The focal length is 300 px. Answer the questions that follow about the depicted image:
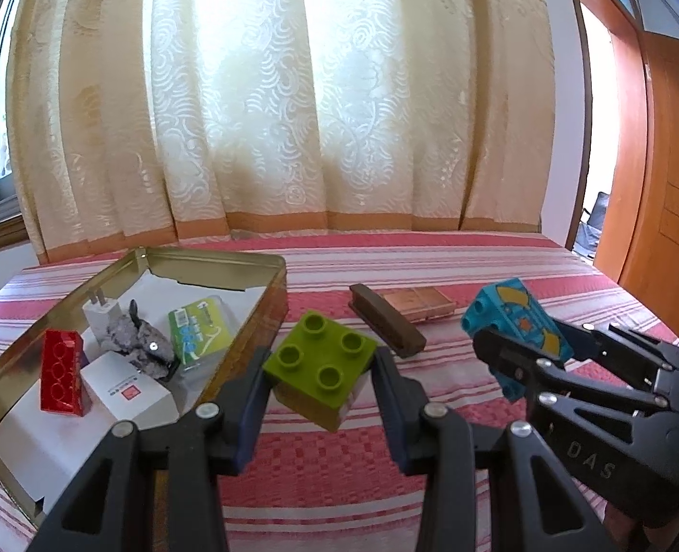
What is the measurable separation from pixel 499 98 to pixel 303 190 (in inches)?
15.24

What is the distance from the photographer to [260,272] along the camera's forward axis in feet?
0.939

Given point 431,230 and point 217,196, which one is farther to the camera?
point 431,230

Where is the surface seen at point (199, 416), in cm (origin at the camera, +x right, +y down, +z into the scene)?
(-3.9, 3.9, 6.9)

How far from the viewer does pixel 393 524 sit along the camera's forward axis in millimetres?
112

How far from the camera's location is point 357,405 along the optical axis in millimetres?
188

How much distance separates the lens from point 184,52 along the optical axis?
26.7 cm

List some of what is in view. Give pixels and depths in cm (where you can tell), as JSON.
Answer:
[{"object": "dark brown bar", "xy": [387, 320], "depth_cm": 24.1}, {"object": "wooden door", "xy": [665, 169]}, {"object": "gold tin", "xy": [263, 279]}, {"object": "green card", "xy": [198, 332], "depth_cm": 19.7}, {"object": "red striped bedspread", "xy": [330, 471], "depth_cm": 14.3}, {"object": "red brick", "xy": [60, 373]}]

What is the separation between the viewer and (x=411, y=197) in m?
0.480

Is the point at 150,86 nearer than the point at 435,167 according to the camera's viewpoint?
Yes

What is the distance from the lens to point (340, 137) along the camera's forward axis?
0.411 m

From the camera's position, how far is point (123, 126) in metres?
0.296

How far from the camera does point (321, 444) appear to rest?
0.159m

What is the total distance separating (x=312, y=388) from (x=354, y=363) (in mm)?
17

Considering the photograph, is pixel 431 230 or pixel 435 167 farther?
pixel 431 230

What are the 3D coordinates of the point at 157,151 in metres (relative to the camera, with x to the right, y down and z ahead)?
(-0.261, -0.183, 0.339)

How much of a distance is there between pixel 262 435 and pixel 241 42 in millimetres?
467

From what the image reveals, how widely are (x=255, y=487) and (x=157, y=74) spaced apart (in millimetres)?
457
